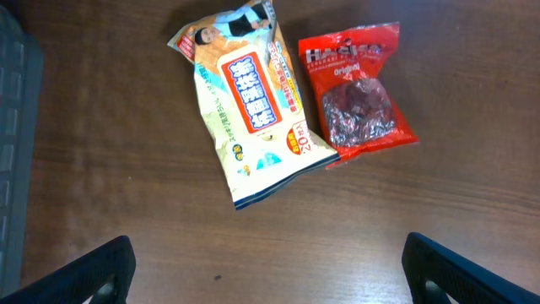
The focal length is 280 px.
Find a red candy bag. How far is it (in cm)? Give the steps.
Location: (343, 56)
Opposite edges: (347, 29), (374, 150)
Span in pixels = √((374 − 347)² + (150 − 29)²) = 124 px
Physical span ≈ 14.4 cm
Depth = focal length × physical span ÷ span in pixels = 280 × 14.4 ÷ 124 = 32.5 cm
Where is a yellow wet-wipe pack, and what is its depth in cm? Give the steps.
Location: (268, 148)
Opposite edges: (204, 121), (295, 81)
Span in pixels = √((295 − 204)² + (121 − 81)²) = 99 px
Physical span ≈ 11.3 cm
Depth = focal length × physical span ÷ span in pixels = 280 × 11.3 ÷ 99 = 32.0 cm
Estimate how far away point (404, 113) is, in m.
0.363
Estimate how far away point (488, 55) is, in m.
0.374
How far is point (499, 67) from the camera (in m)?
0.375
